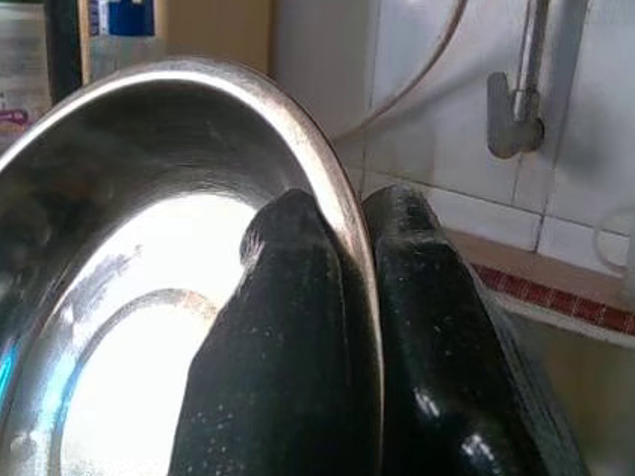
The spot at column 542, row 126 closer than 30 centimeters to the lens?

No.

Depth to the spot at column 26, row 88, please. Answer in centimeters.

I'd say 72.3 centimeters.

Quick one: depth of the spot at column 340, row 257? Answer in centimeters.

Roughly 7.9 centimeters from the viewpoint.

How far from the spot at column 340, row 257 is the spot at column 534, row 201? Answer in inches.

Best guess: 19.9 inches.

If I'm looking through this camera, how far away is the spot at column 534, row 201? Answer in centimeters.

Estimated at 54.6 centimeters.

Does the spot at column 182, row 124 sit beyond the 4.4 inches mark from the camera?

Yes.

